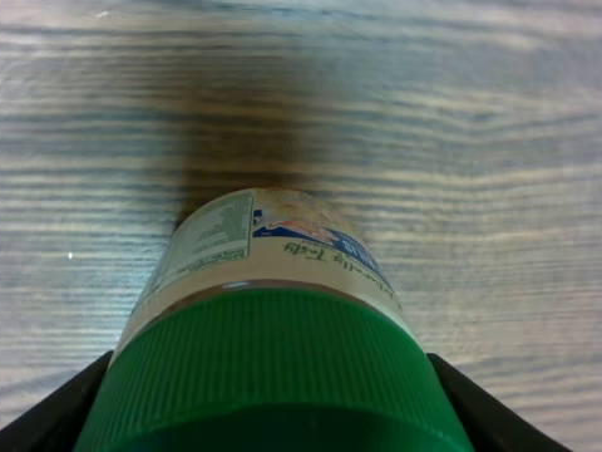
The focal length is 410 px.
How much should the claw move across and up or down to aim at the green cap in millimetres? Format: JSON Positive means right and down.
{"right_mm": 0, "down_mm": -30}
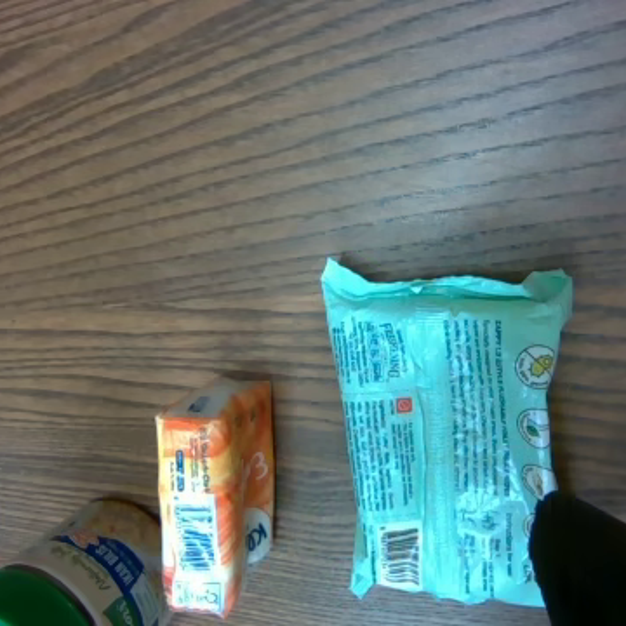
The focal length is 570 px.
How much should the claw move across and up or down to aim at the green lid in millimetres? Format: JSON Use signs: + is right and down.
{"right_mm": -86, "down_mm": 104}
